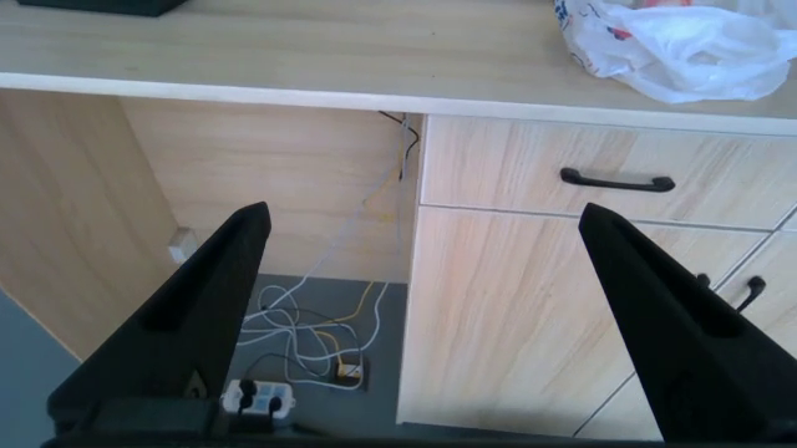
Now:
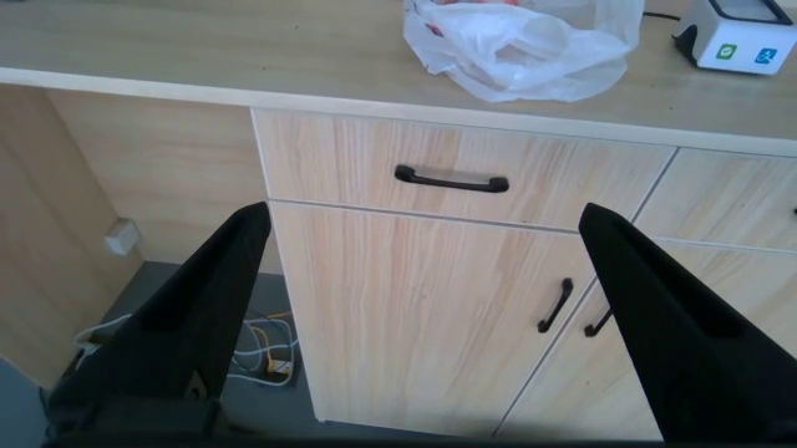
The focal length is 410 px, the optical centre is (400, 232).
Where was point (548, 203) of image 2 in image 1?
[705, 201]
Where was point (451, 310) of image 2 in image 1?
[573, 309]
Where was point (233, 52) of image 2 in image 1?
[391, 60]
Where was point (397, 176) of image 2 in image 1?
[564, 178]
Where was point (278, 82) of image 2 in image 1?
[456, 89]
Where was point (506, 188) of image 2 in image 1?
[670, 187]
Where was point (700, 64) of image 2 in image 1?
out of view
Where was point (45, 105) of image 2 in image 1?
[121, 117]
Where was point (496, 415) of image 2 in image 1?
[585, 412]
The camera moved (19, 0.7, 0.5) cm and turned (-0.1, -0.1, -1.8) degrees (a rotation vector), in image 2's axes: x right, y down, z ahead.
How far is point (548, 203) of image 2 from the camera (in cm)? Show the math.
In image 1: (705, 201)
Lens distortion: small
With the camera's turn undone = (705, 201) rotated by (0.1, 0.1, 1.8) degrees = (707, 210)
Disparity in x = 707 - 548 = 159 px
Pixels from centre = 707 - 400 = 307 px
Depth = (focal length × move right - pixels from centre × move ahead) / disparity = (410 × 19 - 307 × 0.5) / 159 = (7790 - 153.5) / 159 = 7636.5 / 159 = 48.0 cm
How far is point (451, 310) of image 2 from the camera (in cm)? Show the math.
In image 1: (573, 309)
Lens distortion: small
With the camera's turn undone = (573, 309) rotated by (0.1, 0.1, 1.8) degrees = (571, 314)
Disparity in x = 571 - 451 = 120 px
Pixels from centre = 571 - 400 = 171 px
Depth = (focal length × move right - pixels from centre × move ahead) / disparity = (410 × 19 - 171 × 0.5) / 120 = (7790 - 85.5) / 120 = 7704.5 / 120 = 64.2 cm
